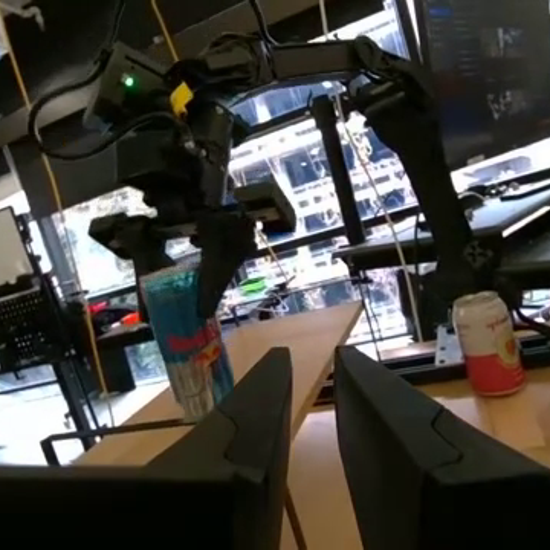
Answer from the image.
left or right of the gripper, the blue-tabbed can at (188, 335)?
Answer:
Left.
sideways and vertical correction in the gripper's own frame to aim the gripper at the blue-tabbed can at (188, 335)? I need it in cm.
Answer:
6.8 centimeters to the left; 11.5 centimeters down.
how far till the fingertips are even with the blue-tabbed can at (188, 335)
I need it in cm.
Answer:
Around 24.8 centimeters.
